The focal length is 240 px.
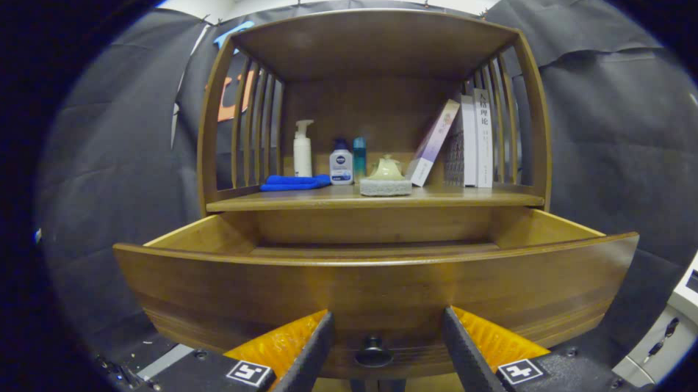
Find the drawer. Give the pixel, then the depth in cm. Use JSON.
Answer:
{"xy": [375, 296], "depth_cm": 12.9}

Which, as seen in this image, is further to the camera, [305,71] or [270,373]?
[305,71]

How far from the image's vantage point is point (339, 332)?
5.35 inches

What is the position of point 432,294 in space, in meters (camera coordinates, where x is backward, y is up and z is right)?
(-0.125, -0.068, 0.049)

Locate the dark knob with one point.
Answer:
(374,353)

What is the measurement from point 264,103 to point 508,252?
2.085 feet

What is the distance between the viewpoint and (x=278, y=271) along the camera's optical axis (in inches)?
5.23

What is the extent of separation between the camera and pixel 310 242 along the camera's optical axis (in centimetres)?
44.1

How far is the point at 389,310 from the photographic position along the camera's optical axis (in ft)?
0.42

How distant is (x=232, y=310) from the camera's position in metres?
0.14

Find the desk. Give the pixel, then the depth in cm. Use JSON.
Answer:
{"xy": [375, 198], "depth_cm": 30.6}

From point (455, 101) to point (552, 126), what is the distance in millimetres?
590

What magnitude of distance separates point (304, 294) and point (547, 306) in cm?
18.8

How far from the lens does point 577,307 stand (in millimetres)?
112

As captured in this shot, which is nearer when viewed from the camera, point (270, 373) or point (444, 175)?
point (270, 373)

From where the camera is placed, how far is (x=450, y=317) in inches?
4.48

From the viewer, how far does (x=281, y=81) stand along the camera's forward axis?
1.977 ft

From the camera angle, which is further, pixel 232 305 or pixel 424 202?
pixel 424 202

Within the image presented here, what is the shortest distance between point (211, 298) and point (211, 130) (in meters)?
0.32

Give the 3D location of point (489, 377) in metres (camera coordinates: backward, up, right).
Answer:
(-0.048, -0.076, 0.048)
